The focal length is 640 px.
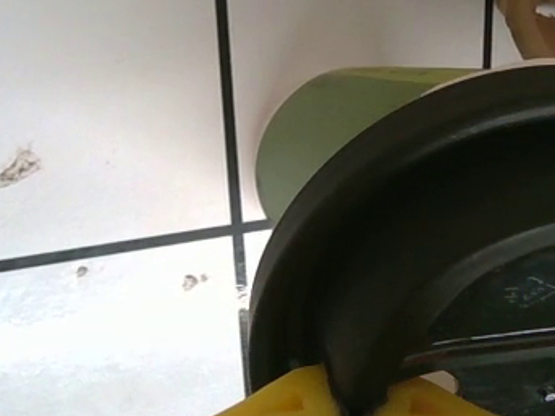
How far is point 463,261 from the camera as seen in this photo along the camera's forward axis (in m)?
0.073

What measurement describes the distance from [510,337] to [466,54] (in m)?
0.166

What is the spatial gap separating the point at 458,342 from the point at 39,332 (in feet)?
0.547

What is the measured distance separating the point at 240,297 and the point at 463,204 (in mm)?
165

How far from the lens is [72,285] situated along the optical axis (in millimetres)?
216

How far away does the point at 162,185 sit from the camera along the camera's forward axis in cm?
21.4

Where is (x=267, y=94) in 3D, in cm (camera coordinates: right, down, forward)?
(-0.3, -3.8, 21.4)

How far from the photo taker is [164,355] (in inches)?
9.16

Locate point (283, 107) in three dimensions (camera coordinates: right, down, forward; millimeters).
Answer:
(2, -34, 214)

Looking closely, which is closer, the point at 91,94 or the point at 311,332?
the point at 311,332

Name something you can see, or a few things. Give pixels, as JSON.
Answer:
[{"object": "black lid", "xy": [544, 251]}, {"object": "green takeout coffee cup", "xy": [326, 112]}]

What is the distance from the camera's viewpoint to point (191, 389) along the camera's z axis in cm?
24.0

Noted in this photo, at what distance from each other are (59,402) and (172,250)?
0.064m

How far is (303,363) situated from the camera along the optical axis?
96mm

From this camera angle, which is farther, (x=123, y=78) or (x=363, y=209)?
(x=123, y=78)

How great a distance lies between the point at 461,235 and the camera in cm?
7.4

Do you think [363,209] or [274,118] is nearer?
[363,209]

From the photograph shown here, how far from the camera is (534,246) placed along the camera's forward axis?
0.073 m
